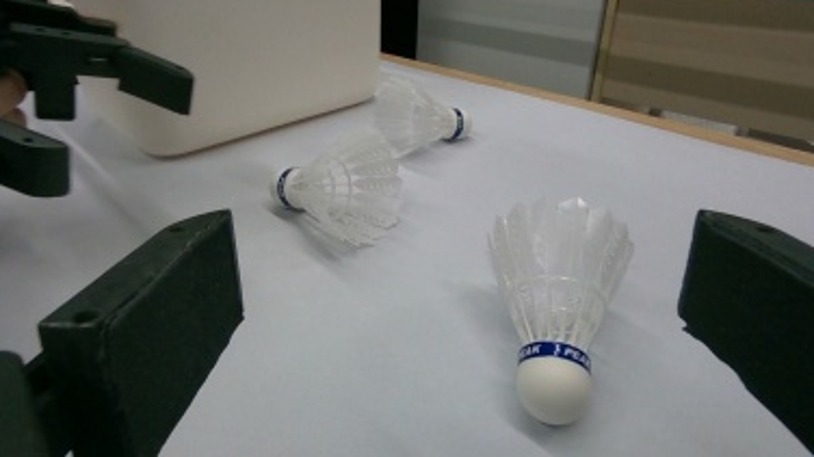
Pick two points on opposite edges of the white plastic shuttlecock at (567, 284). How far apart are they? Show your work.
True size ≈ 7.4 cm
Endpoints: (552, 202), (589, 396)
Size in the image = sqrt((589 - 552)^2 + (396 - 202)^2) = 197 px
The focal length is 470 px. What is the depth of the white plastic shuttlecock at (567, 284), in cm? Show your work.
Depth = focal length * true size / size in the image = 470 * 7.4 / 197 = 17.7 cm
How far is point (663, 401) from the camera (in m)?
0.17
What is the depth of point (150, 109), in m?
0.34
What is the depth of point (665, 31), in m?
1.30
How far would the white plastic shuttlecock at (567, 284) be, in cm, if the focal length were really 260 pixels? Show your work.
Depth = focal length * true size / size in the image = 260 * 7.4 / 197 = 9.8 cm
